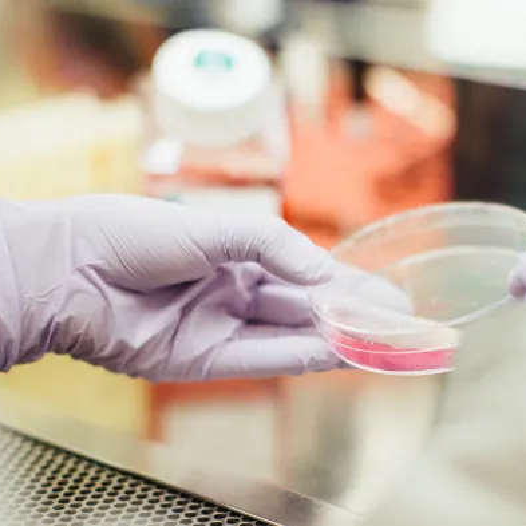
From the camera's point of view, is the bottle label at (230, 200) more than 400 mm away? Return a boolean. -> true
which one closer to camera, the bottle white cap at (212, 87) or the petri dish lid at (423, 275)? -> petri dish lid
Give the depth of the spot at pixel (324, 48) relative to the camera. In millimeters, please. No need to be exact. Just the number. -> 699
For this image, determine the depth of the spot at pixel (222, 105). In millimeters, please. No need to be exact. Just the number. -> 620
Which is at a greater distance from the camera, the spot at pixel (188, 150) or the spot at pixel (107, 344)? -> spot at pixel (188, 150)
